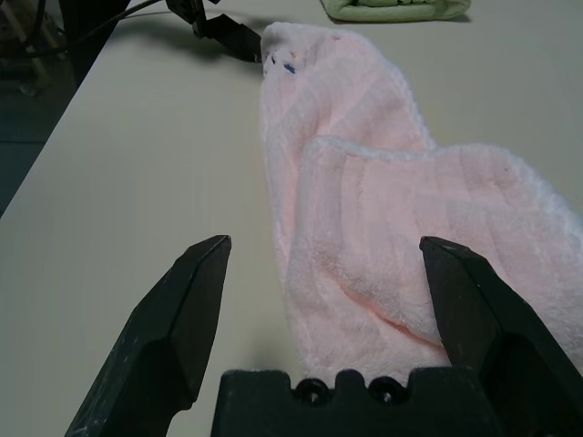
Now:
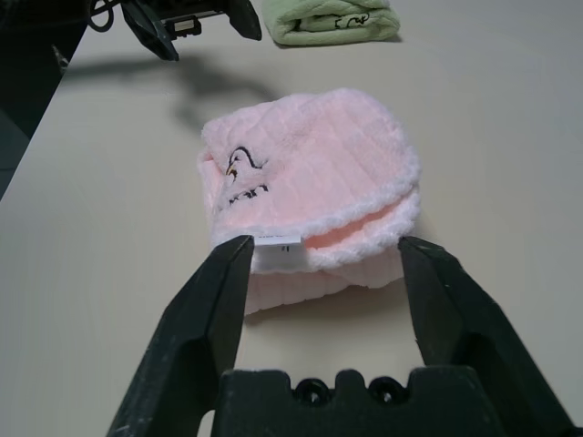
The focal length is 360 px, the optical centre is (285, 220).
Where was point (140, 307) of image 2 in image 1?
hidden
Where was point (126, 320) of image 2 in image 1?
hidden
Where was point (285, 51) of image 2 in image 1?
[340, 26]
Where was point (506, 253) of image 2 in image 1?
out of view
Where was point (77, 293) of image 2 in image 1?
[101, 256]
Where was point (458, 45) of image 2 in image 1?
[537, 28]
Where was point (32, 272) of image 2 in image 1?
[56, 230]
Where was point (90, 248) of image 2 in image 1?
[119, 209]
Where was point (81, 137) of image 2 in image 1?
[121, 97]
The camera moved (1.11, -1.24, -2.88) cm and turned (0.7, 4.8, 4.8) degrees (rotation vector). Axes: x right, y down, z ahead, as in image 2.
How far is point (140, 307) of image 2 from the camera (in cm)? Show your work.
In image 1: hidden, so can't triangulate
Depth ≈ 19.6 cm
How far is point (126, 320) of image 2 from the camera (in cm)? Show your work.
In image 1: hidden, so can't triangulate
Depth ≈ 19.1 cm
